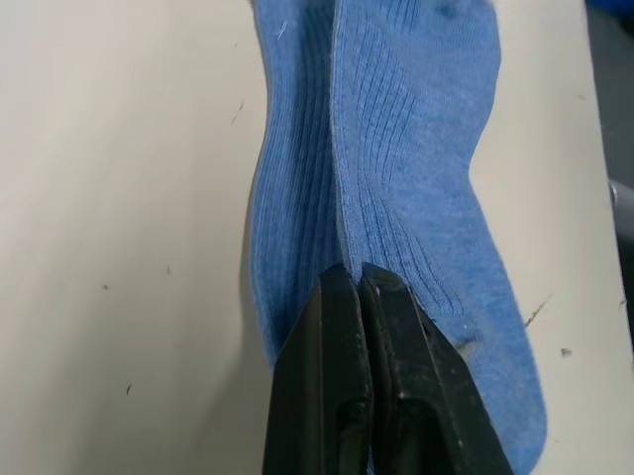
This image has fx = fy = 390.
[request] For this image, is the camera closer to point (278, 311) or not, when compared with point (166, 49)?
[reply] Yes.
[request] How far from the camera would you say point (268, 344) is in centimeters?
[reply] 10.7 centimetres.
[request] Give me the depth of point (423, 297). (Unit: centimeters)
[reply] 10.7 centimetres.
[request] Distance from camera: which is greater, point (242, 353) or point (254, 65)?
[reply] Point (254, 65).
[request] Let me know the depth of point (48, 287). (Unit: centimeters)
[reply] 10.6 centimetres.
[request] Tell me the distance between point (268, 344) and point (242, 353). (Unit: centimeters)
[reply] 0.8 centimetres.
